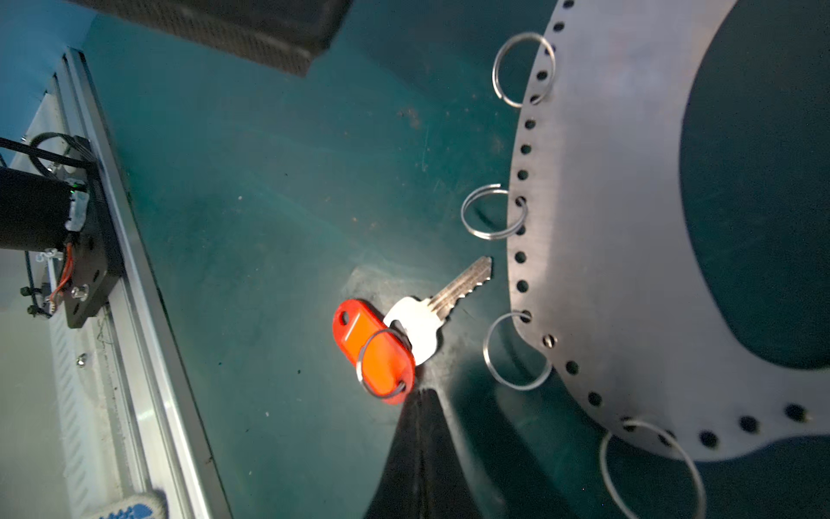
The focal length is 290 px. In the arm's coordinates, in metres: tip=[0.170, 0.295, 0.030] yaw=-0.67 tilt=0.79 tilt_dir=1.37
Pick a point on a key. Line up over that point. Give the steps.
Key: at (422, 316)
Where the gripper would land: (436, 387)
Offset right in the image ≈ -0.006 m
Offset up in the image ≈ 0.025 m
Image right, in the arm's axes = (cos(yaw), sin(yaw)) = (cos(-0.67), sin(-0.67)) = (0.784, -0.621)
Image up, in the arm's axes = (-sin(yaw), cos(yaw)) = (0.621, 0.784)
Move = offset right × image right + offset up × image up = -0.006 × (0.784, -0.621) + 0.025 × (0.621, 0.784) = (0.011, 0.023) m
Goal = tip + move = (0.170, 0.295) + (0.011, 0.023) = (0.181, 0.318) m
Distance to move = √(0.011² + 0.023²) = 0.025 m
Already lined up (within 0.02 m)? 0.025 ≥ 0.02, so no
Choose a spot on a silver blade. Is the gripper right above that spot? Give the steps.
Silver blade: at (477, 274)
Where the gripper would land: (436, 387)
Offset right in the image ≈ 0.018 m
Offset up in the image ≈ 0.040 m
Image right, in the arm's axes = (cos(yaw), sin(yaw)) = (cos(-0.67), sin(-0.67)) = (0.784, -0.621)
Image up, in the arm's axes = (-sin(yaw), cos(yaw)) = (0.621, 0.784)
Move = offset right × image right + offset up × image up = 0.018 × (0.784, -0.621) + 0.040 × (0.621, 0.784) = (0.039, 0.020) m
Goal = tip + move = (0.170, 0.295) + (0.039, 0.020) = (0.209, 0.315) m
Distance to move = √(0.039² + 0.020²) = 0.044 m
Lined up (within 0.02 m)? 0.044 ≥ 0.02, so no
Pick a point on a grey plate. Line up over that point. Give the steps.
Grey plate: at (618, 296)
Where the gripper would land: (436, 387)
Offset right in the image ≈ 0.063 m
Offset up in the image ≈ 0.031 m
Image right, in the arm's axes = (cos(yaw), sin(yaw)) = (cos(-0.67), sin(-0.67)) = (0.784, -0.621)
Image up, in the arm's axes = (-sin(yaw), cos(yaw)) = (0.621, 0.784)
Move = offset right × image right + offset up × image up = 0.063 × (0.784, -0.621) + 0.031 × (0.621, 0.784) = (0.069, -0.015) m
Goal = tip + move = (0.170, 0.295) + (0.069, -0.015) = (0.239, 0.280) m
Distance to move = √(0.069² + (-0.015)²) = 0.071 m
Already lined up (within 0.02 m)? 0.071 ≥ 0.02, so no
